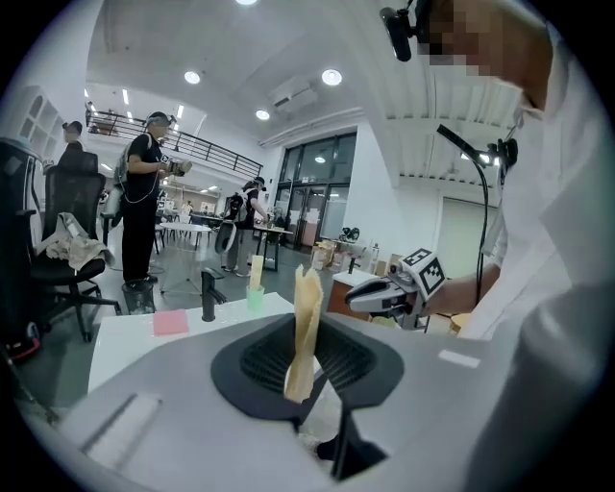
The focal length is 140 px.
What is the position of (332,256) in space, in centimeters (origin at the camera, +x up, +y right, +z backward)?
(-30.4, 71.4, -367.7)

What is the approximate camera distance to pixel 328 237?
15.524ft

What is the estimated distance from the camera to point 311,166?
17.470 ft

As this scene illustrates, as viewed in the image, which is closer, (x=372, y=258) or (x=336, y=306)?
(x=336, y=306)

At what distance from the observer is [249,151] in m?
5.90

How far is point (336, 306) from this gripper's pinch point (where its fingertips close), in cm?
129.8

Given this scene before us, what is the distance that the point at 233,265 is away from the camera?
2.05 metres

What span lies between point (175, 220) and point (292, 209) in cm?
408.1

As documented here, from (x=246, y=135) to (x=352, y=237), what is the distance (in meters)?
6.62

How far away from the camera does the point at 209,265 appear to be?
6.756 ft

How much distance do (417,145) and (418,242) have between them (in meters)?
2.13

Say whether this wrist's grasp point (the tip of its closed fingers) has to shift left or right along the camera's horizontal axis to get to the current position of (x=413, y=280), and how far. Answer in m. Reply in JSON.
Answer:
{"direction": "right", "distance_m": 0.190}

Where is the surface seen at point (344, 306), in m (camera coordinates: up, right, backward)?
(-0.558, 0.354, -1.224)

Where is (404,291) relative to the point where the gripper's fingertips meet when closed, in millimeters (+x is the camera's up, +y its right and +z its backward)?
(-31, 168, -112)

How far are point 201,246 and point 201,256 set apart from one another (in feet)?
2.59

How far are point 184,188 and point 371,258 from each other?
6665 millimetres

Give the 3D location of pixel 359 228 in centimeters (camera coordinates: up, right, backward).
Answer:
(43.2, 146.5, -373.2)

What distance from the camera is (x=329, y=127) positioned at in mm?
4321

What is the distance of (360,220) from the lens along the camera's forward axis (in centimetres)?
372.3

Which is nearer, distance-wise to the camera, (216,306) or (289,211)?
(216,306)

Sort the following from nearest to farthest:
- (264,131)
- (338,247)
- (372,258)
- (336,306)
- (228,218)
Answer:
(336,306), (228,218), (372,258), (338,247), (264,131)

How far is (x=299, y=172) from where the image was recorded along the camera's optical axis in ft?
18.65

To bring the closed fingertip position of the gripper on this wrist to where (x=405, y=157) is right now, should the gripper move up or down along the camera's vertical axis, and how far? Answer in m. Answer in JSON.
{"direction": "up", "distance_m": 1.793}

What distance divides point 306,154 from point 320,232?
3.48 m

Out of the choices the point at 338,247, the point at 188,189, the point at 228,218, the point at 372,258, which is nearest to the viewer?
the point at 228,218

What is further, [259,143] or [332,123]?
[259,143]

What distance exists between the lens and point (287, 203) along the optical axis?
19.319ft
